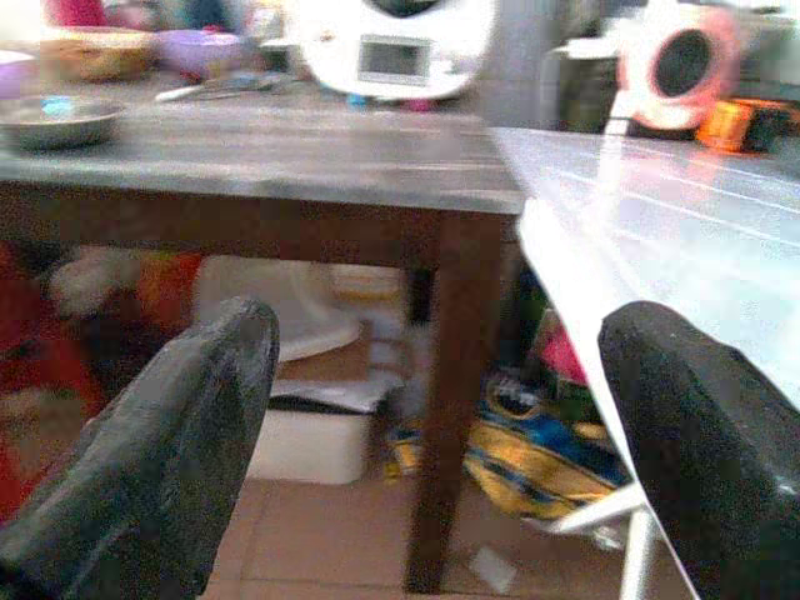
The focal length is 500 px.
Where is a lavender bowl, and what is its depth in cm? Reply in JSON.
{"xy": [195, 53], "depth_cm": 85.0}
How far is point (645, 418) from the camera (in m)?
0.084
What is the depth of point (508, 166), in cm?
52.9
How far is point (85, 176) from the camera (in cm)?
44.5
